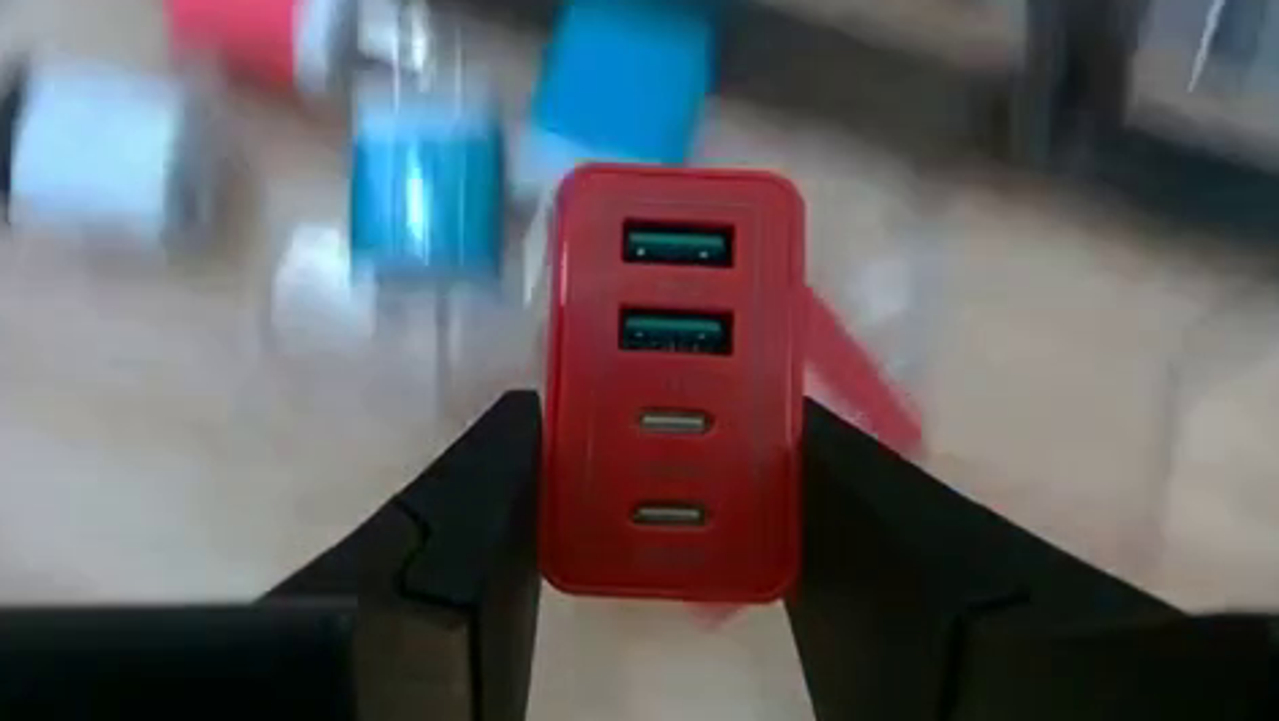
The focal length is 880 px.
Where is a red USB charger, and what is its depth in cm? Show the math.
Position in the image: (670, 386)
Opposite edges: (667, 597), (682, 169)
Size in pixels = √((682 − 667)² + (597 − 169)²) = 428 px
Actual size ≈ 4.4 cm
Depth = focal length × actual size / size in pixels = 880 × 4.4 / 428 = 9.0 cm
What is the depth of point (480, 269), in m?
0.18
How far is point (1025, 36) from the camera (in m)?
0.18
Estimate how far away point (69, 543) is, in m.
0.18
